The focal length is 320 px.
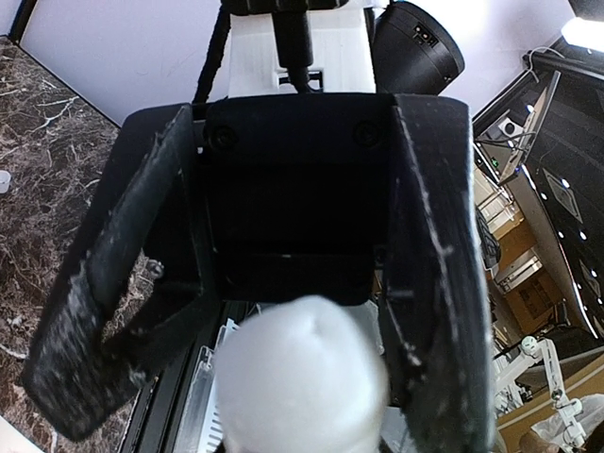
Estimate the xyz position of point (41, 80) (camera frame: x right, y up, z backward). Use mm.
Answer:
(-531, 310, -490)

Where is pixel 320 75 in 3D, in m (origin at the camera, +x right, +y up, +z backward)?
(0.009, 0.052, -0.101)

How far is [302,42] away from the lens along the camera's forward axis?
9.4 centimetres

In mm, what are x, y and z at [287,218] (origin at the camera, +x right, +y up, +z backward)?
(-2, 3, -98)

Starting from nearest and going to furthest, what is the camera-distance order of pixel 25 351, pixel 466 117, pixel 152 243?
pixel 466 117 → pixel 152 243 → pixel 25 351

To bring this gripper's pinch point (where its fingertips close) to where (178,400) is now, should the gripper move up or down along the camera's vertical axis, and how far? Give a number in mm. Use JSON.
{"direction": "down", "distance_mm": 159}

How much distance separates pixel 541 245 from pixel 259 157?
21.177 feet

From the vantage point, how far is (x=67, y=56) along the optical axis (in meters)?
0.57

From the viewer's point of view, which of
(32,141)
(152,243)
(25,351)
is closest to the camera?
(152,243)

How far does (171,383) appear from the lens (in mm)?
358

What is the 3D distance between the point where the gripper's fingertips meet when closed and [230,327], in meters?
0.43

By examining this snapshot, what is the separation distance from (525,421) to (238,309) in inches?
81.60

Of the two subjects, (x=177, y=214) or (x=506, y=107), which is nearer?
(x=177, y=214)

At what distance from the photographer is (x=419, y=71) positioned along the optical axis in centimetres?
14.1

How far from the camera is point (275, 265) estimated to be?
103 millimetres

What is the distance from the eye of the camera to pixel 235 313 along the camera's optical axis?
0.52 m

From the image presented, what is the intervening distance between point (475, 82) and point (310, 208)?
2.237ft

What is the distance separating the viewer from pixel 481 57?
538 mm

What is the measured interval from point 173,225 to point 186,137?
0.02 metres

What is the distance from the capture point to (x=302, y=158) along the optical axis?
89 mm

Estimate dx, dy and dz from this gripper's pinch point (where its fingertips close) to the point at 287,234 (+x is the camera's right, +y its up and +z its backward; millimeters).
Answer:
(-4, 52, -8)

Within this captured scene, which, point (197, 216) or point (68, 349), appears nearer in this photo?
point (68, 349)

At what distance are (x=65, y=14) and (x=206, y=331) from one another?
2.553ft

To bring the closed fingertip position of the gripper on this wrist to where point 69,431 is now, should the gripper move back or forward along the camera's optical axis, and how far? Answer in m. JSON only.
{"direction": "back", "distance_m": 0.057}

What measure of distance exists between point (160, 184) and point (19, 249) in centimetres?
39.4

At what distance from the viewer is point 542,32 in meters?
0.48

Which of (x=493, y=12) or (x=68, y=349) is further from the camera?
(x=493, y=12)
